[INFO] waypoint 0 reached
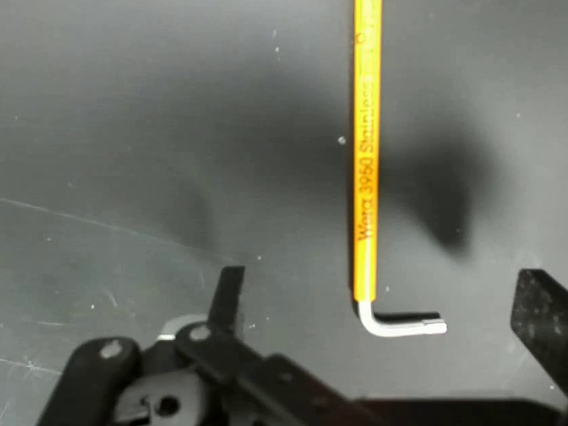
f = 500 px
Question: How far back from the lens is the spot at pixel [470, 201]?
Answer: 17.7 centimeters.

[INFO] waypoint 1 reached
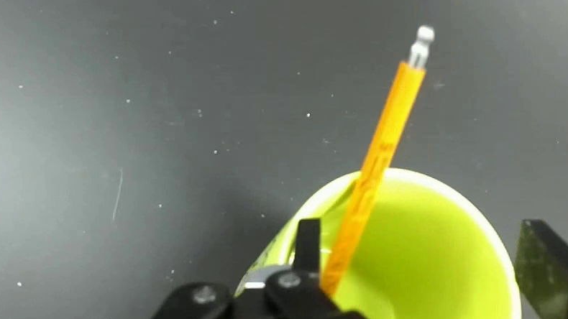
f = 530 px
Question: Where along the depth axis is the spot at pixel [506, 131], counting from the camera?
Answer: 33.1 centimeters.

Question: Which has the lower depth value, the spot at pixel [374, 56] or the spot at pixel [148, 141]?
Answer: The spot at pixel [148, 141].

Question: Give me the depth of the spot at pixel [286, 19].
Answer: 31.9 centimeters.

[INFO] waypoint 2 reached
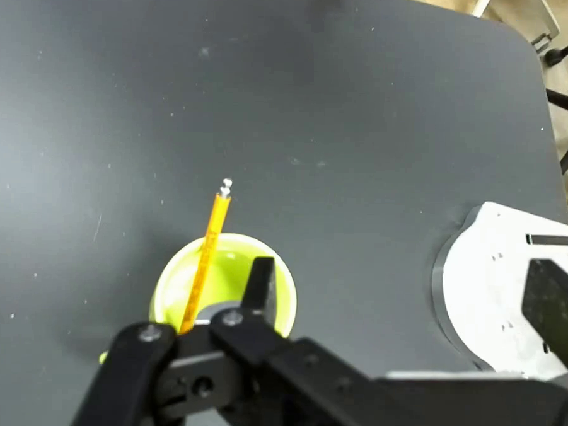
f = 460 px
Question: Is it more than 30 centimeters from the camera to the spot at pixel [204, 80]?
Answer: Yes.

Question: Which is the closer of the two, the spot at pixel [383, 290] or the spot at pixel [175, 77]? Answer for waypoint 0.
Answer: The spot at pixel [175, 77].

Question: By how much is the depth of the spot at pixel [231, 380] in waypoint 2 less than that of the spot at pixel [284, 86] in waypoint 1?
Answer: 18.4 centimeters.

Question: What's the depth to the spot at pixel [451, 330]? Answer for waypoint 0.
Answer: 19.5 centimeters.

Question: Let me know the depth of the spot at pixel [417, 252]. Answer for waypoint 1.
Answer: 20.9 centimeters.

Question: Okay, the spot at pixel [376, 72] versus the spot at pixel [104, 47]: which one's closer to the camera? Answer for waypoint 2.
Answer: The spot at pixel [104, 47].

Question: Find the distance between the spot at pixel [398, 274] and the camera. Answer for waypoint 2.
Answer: 43.9 centimeters.

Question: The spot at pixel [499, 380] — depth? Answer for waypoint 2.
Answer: 9.3 centimeters.

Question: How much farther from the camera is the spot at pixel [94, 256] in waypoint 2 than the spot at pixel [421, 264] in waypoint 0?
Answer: 17.3 centimeters.

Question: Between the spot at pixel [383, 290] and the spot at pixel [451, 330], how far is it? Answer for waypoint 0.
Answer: 3.3 centimeters.

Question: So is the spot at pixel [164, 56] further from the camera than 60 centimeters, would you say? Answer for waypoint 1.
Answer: No.

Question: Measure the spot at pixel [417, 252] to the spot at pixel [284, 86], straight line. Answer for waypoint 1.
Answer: 13.1 centimeters.

